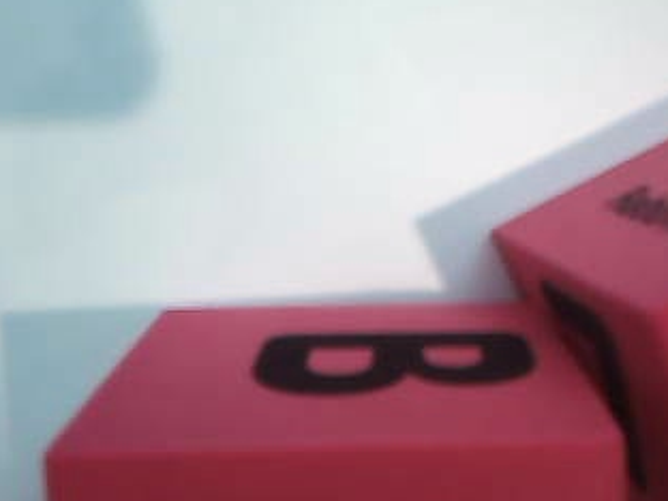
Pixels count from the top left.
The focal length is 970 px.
The scene depth at the surface at (457, 251) is 143 mm.
The camera sees the surface at (93, 384) at a depth of 140 mm.
Between the surface at (431, 463) and the surface at (213, 272), the nearer to the camera turns out to be the surface at (431, 463).
The distance of the surface at (245, 277) from the surface at (26, 101) is about 36 mm.
A straight line from the surface at (213, 272) to the surface at (457, 251) would be 35 mm long.
The surface at (266, 148) is at a depth of 137 mm.
The depth of the surface at (245, 277) is 140 mm.
